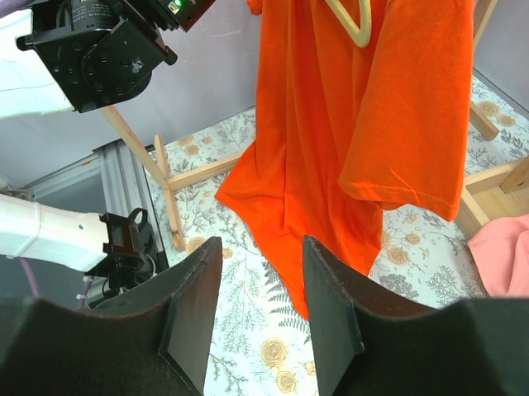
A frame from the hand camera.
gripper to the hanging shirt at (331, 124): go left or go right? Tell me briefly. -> The answer is right.
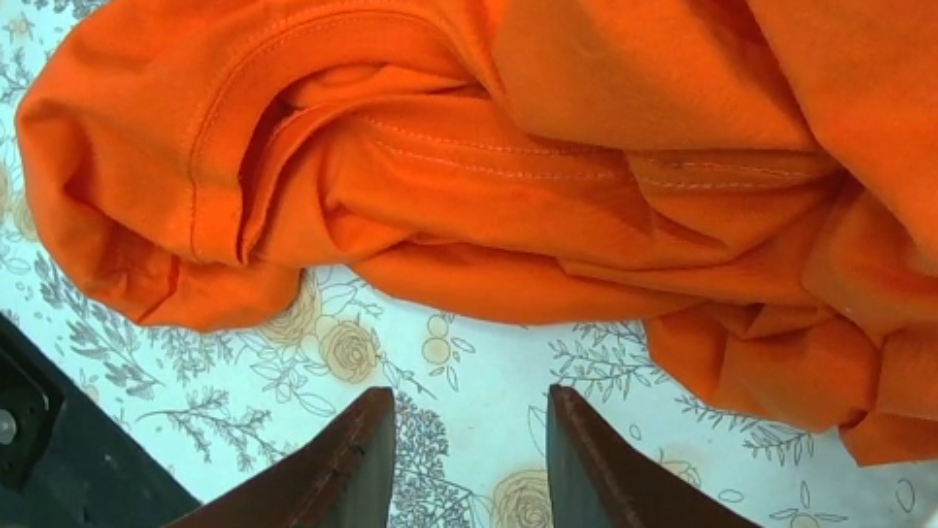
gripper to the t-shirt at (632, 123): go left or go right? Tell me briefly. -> The answer is right.
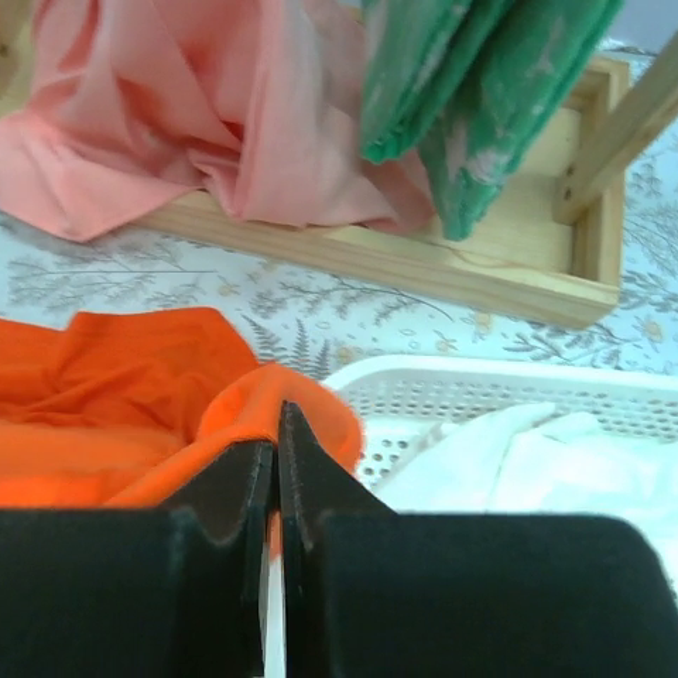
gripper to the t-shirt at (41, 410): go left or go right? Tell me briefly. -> The answer is left.
